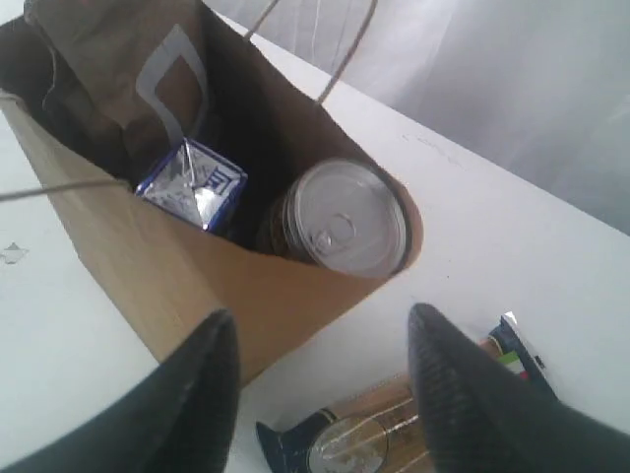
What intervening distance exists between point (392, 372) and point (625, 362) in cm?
26.5

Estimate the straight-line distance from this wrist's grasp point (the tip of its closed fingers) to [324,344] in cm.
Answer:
38.5

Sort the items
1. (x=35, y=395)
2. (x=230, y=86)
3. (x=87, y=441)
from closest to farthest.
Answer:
(x=87, y=441) → (x=230, y=86) → (x=35, y=395)

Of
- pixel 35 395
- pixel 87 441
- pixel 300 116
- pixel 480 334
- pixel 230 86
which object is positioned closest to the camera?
pixel 87 441

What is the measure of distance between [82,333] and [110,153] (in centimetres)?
25.2

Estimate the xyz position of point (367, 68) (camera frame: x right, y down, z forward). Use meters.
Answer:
(0.088, -0.241, 0.797)

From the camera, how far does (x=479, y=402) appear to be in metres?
0.075

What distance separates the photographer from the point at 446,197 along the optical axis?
2.096ft

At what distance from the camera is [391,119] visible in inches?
28.12

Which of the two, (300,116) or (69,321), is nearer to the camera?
(300,116)

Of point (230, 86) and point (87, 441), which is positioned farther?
point (230, 86)

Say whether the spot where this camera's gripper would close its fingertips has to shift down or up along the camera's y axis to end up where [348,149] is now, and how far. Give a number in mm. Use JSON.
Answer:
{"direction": "up", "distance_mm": 73}

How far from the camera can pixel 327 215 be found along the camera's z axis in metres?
0.257

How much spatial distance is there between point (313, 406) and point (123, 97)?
32.6 centimetres

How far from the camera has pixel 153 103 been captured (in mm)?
284

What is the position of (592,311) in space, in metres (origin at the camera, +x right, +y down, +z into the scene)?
(0.322, 0.111, 0.566)

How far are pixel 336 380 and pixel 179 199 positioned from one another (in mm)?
291

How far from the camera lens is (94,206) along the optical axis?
307 mm

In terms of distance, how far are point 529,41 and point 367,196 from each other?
47.7cm

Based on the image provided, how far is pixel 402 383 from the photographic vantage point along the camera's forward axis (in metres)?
0.458

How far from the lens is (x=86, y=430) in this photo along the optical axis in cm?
7.2

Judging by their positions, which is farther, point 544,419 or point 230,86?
point 230,86

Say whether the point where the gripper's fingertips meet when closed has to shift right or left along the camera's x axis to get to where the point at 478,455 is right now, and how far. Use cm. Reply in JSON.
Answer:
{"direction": "right", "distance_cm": 2.4}

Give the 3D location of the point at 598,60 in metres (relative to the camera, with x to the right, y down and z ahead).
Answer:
(0.345, -0.187, 0.593)

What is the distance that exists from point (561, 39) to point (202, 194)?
54.0cm

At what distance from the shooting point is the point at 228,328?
109mm

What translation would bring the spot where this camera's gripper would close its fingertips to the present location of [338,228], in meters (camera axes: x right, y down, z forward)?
(0.011, -0.027, 0.136)
